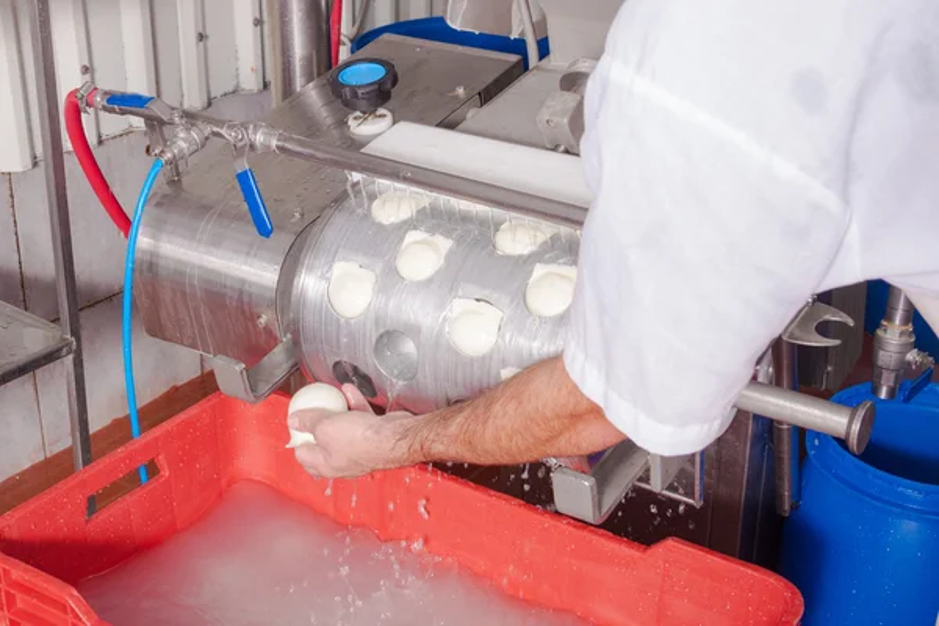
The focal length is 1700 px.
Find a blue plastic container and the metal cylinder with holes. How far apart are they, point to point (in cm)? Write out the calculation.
Blue plastic container: at (449, 36), depth: about 309.5 cm
Metal cylinder with holes: at (417, 307), depth: about 198.7 cm
Difference in the image plane: about 49.6 cm
Depth difference = 309.5 - 198.7 = 110.8 cm
Distance = sqrt(difference in the image plane^2 + depth difference^2) = sqrt(49.6^2 + 110.8^2) = 121.4 cm
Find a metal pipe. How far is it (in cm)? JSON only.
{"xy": [357, 160], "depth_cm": 199.8}
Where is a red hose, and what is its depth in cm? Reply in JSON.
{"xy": [91, 163], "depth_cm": 224.0}
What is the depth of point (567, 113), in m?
2.09
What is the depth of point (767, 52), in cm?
144.7
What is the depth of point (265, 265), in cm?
204.6
